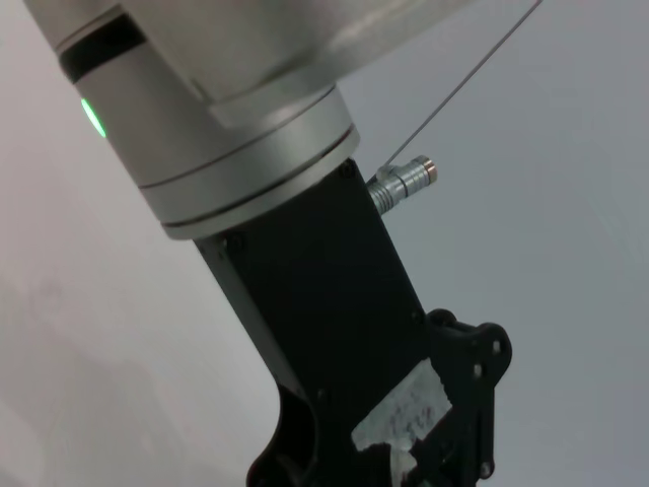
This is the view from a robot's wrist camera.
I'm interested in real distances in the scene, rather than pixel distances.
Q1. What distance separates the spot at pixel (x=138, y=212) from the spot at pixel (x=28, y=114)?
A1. It comes to 2.9 in.

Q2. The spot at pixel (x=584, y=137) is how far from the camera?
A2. Maybe 15.4 in.

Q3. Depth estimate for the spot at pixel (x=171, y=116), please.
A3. 4.3 in.

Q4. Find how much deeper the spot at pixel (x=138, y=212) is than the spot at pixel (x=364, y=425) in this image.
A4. Around 8.1 in deeper.

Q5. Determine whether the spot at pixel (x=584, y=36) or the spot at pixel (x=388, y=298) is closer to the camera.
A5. That would be the spot at pixel (x=388, y=298).

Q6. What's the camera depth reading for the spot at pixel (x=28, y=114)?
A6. Roughly 12.7 in from the viewpoint.

